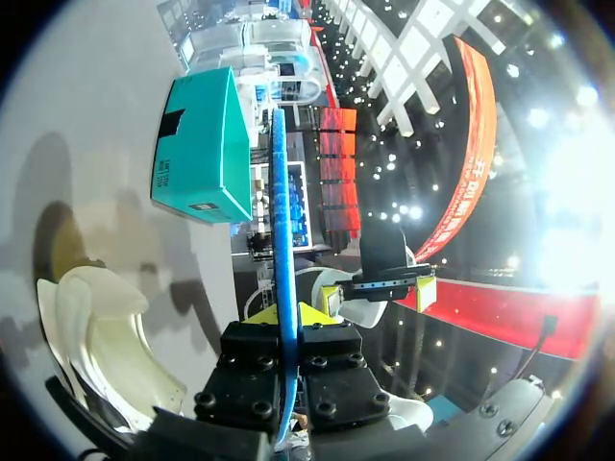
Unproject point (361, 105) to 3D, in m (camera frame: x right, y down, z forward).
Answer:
(2.033, -4.177, 5.669)

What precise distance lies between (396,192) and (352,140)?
7.905 feet

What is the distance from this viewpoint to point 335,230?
6204mm

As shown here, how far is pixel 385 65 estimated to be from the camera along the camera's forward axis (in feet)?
12.359

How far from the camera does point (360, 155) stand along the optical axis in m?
6.161

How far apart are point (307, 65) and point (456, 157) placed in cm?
428.4

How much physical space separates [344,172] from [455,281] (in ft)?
14.984

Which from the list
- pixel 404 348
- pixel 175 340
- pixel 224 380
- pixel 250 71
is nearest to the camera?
pixel 224 380

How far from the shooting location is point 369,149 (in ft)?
19.164

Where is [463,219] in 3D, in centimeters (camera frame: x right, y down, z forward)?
(320.9, -20.6, 306.6)

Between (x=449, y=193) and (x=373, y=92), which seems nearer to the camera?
(x=449, y=193)

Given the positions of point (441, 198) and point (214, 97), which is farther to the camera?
point (441, 198)

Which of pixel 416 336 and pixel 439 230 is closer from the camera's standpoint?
pixel 439 230

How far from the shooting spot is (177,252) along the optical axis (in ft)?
1.252

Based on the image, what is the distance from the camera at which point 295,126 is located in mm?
5932

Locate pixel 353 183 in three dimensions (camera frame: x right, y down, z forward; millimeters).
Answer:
(1669, -1474, 6266)

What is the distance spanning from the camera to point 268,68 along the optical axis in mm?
3953

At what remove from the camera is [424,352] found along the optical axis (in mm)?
3899

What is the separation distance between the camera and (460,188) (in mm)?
2902

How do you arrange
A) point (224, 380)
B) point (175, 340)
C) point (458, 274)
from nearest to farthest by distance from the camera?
point (224, 380) < point (175, 340) < point (458, 274)

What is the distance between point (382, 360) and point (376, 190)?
18.725 feet

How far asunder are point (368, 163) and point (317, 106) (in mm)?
2567

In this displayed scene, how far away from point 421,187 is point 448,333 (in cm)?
355.3
